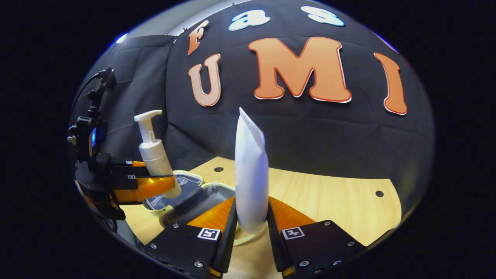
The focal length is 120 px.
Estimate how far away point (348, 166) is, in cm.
38.9
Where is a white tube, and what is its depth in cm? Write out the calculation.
Pixel: (250, 155)
Edges: (235, 170), (267, 170)
Size in pixels = 267 - 235 = 32 px
Physical size ≈ 2.6 cm
Distance from the camera = focal length · physical size / size in pixels = 120 · 2.6 / 32 = 9.8 cm
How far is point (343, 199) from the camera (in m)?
0.31
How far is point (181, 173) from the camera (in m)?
0.48
